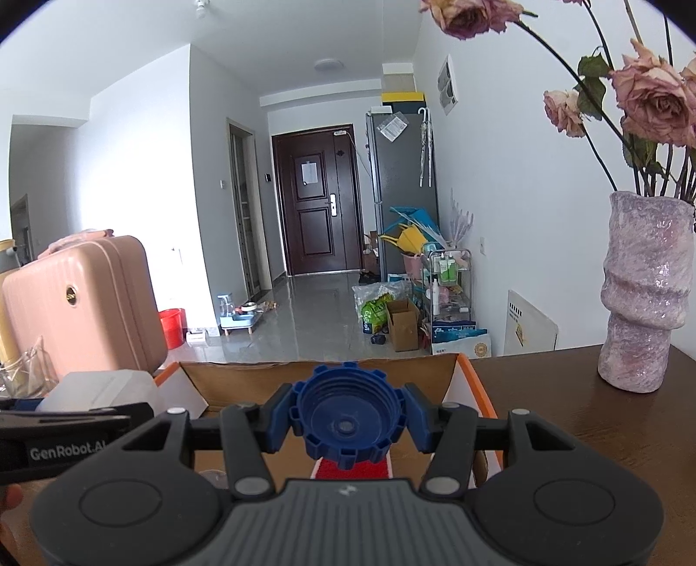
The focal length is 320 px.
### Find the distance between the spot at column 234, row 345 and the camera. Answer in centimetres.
It's about 254.4 cm away.

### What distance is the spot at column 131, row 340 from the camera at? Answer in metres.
Depth: 0.376 m.

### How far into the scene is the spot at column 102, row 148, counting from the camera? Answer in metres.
2.157 m from the camera.

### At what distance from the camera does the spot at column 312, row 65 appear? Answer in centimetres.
It's roughly 289.4 cm from the lens.

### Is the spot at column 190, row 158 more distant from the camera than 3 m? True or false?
false

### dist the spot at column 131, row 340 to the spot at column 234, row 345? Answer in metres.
Somewhere around 2.271 m.

